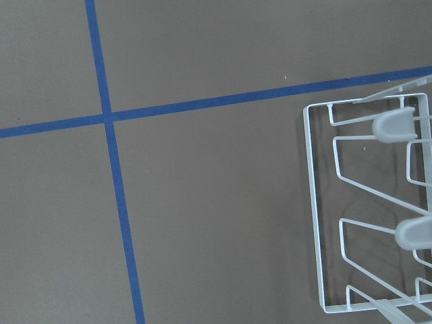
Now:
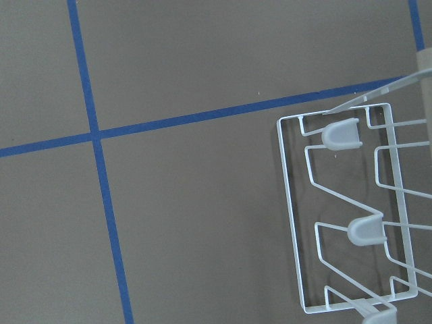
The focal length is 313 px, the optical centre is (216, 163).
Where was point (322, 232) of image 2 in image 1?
[346, 229]
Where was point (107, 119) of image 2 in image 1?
[121, 100]
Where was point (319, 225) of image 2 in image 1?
[344, 222]
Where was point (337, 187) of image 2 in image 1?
[364, 182]
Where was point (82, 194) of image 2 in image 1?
[92, 180]
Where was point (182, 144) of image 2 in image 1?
[201, 130]
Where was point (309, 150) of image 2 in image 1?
[337, 141]
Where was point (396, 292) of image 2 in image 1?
[421, 294]
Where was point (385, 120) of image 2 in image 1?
[419, 112]
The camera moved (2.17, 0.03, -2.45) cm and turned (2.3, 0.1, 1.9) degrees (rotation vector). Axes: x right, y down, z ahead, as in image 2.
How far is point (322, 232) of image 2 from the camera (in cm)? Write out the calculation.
Same point in image 1: (346, 229)
Lens distortion: small
Without the rotation = (346, 229) rotated by (-2.3, -0.1, -1.9) degrees = (349, 238)
Shift in x = 349 - 322 = 27 px
Pixels from centre = 349 - 216 = 133 px
Depth = (focal length * move right - pixels from centre * move ahead) / shift = (313 * 2.17 - 133 * (-2.45)) / 27 = (679.21 - (-325.85)) / 27 = 1005.06 / 27 = 37.2 cm
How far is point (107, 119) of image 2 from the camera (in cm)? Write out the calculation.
Same point in image 1: (121, 100)
Lens distortion: small
Without the rotation = (121, 100) rotated by (-2.3, -0.1, -1.9) degrees = (119, 116)
Shift in x = 119 - 107 = 12 px
Pixels from centre = 119 - 216 = -97 px
Depth = (focal length * move right - pixels from centre * move ahead) / shift = (313 * 2.17 - (-97) * (-2.45)) / 12 = (679.21 - 237.65) / 12 = 441.56 / 12 = 36.8 cm
